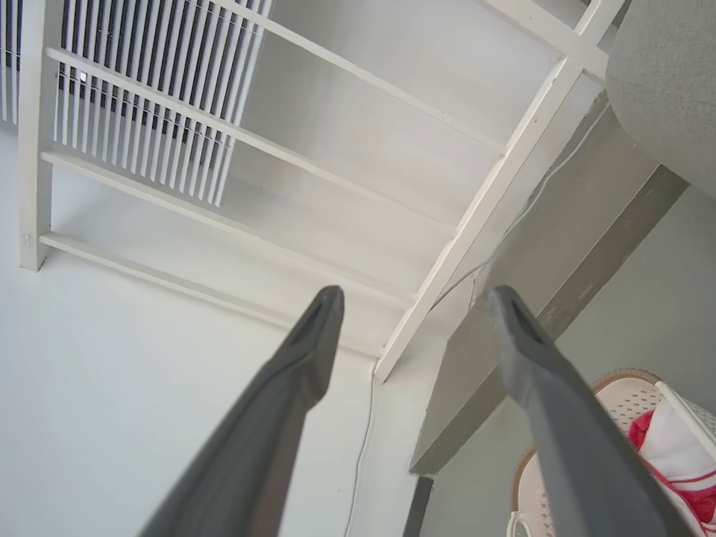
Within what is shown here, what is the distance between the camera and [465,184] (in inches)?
38.23

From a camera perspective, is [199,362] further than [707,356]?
Yes

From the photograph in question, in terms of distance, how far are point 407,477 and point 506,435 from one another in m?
0.350

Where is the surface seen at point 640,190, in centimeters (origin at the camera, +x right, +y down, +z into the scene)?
(46.6, -13.0, 54.6)

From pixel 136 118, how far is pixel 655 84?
91.3 cm

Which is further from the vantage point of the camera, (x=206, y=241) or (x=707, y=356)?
(x=206, y=241)

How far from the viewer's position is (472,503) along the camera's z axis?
786mm

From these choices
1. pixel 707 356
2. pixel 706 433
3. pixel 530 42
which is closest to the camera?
pixel 706 433

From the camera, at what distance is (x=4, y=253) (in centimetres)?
89.0

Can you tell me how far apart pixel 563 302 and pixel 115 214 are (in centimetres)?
104.3

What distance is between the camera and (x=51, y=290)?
2.936 ft

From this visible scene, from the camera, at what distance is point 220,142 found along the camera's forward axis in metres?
0.831

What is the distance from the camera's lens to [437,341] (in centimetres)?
106.2

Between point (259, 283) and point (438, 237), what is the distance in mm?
500

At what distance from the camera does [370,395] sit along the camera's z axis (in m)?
0.993

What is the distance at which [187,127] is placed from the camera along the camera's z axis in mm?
811

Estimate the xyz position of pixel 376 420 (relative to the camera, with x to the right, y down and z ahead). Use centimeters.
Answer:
(5.0, 40.8, 98.4)

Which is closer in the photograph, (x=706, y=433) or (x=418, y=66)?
(x=706, y=433)

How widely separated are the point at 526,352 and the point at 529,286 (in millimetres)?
751

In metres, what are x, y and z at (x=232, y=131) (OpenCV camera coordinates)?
(-0.233, -0.257, 0.713)

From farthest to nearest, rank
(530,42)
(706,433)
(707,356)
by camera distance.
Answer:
1. (530,42)
2. (707,356)
3. (706,433)

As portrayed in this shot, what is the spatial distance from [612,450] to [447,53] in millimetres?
952

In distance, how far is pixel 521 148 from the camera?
0.661 meters
